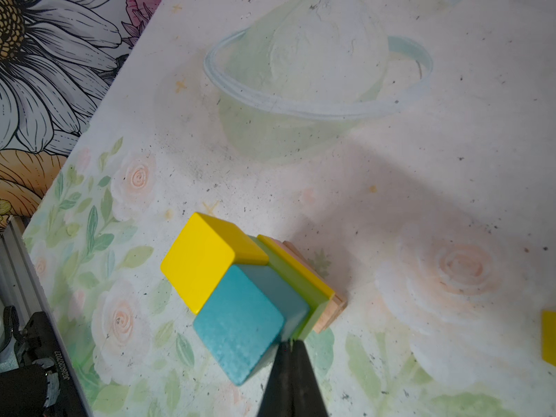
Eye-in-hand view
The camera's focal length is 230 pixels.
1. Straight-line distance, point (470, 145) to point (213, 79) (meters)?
0.295 m
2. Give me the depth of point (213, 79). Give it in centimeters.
31.8 cm
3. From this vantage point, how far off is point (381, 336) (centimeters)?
17.7 cm
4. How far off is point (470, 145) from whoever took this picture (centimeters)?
17.9 cm
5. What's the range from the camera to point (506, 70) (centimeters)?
18.0 cm
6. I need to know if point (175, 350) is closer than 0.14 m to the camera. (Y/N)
N
